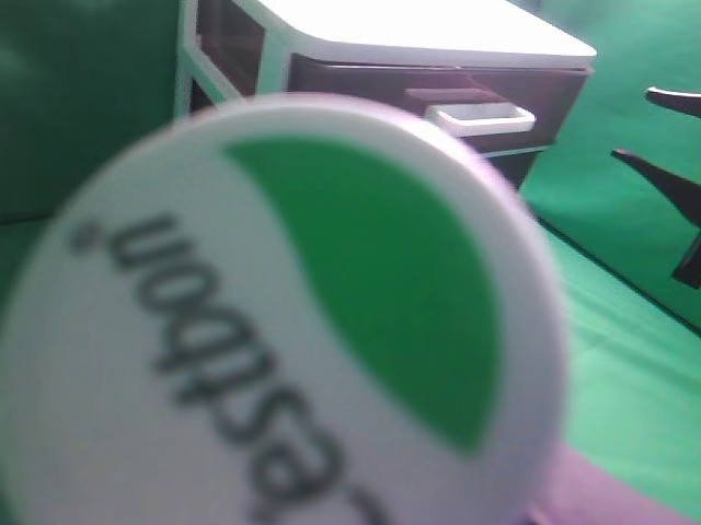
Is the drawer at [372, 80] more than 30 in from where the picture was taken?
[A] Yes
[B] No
B

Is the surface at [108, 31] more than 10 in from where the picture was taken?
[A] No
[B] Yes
B

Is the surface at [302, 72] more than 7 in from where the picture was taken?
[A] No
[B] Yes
B

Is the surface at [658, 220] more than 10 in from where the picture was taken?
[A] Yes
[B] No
A

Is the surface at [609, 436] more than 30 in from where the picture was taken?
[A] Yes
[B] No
B

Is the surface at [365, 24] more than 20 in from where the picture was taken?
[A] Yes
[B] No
B

